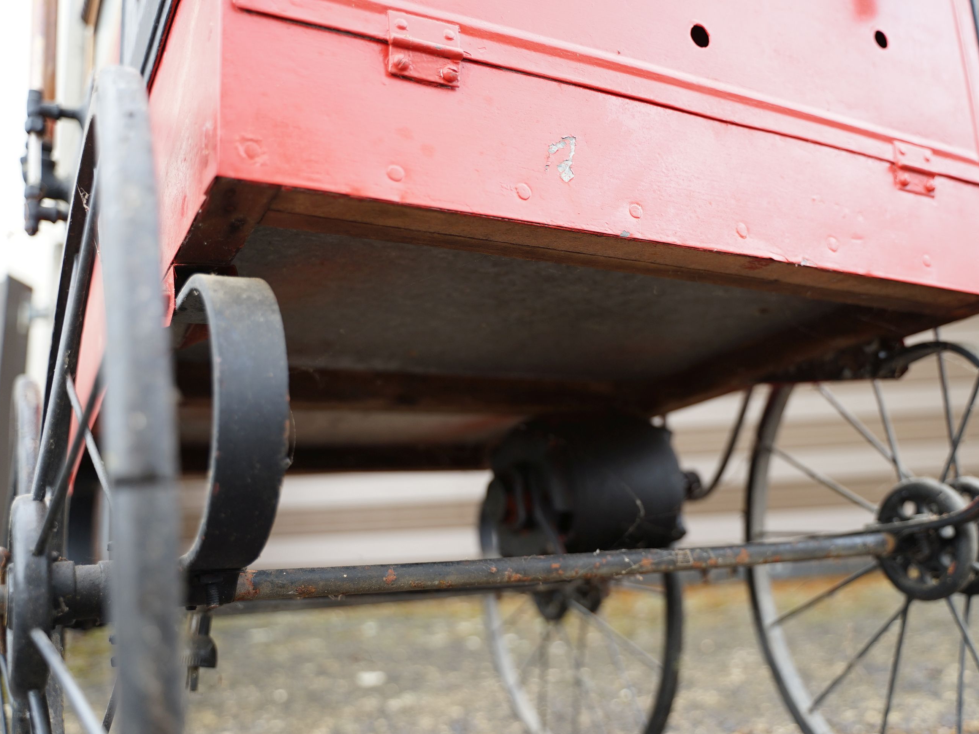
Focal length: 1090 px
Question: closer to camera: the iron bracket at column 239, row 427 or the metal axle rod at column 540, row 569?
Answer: the iron bracket

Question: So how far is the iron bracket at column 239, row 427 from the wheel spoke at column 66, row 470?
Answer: 4.7 in

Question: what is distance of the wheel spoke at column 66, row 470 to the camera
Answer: 23.0 in

